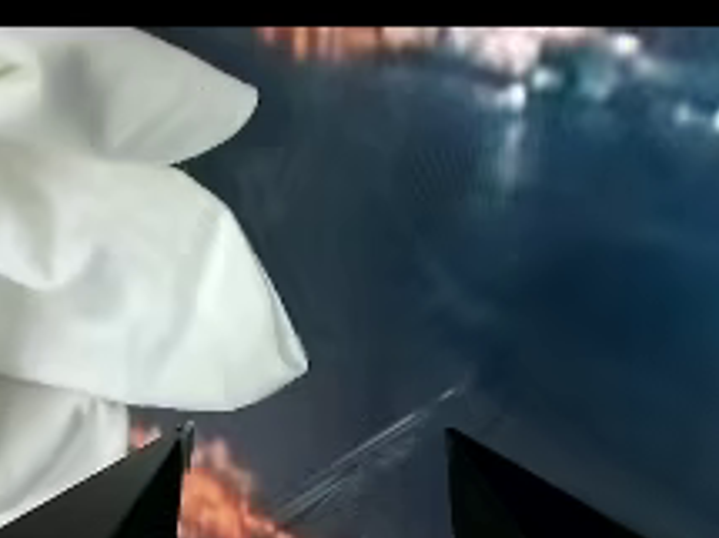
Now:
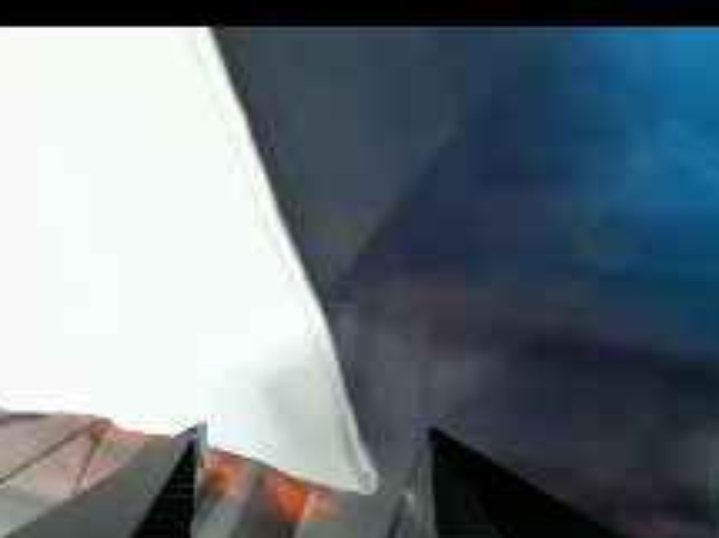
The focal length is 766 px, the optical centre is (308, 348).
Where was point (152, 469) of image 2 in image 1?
on the gripper
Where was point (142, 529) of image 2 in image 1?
on the gripper
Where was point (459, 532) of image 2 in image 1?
on the gripper
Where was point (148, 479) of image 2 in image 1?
on the gripper
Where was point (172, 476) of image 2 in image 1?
on the gripper
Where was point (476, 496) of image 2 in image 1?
on the gripper
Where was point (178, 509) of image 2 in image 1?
on the gripper
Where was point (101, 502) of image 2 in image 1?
on the gripper
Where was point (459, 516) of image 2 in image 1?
on the gripper
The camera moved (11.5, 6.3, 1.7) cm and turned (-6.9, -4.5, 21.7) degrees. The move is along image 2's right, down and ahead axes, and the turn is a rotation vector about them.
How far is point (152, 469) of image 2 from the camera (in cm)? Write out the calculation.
Same point in image 1: it moves with the camera, so can't triangulate
Depth by eye ~ 16.5 cm
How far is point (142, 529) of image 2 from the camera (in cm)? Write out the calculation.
Same point in image 1: it moves with the camera, so can't triangulate
Depth by eye ~ 14.6 cm
